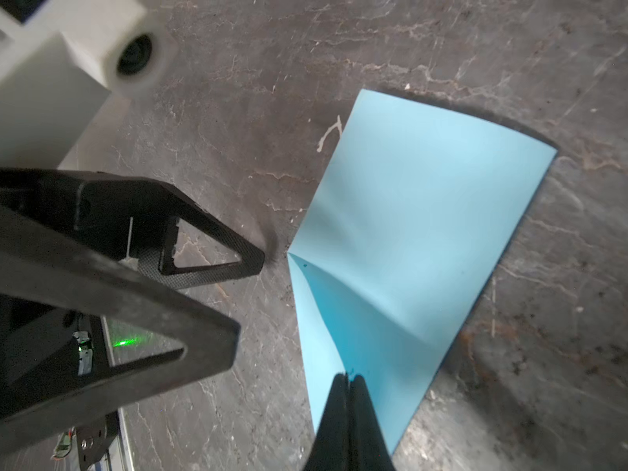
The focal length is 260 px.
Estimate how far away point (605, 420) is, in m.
0.091
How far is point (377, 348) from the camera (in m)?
0.133
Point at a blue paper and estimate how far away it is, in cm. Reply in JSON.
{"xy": [431, 180], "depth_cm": 13.2}
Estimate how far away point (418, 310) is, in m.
0.127
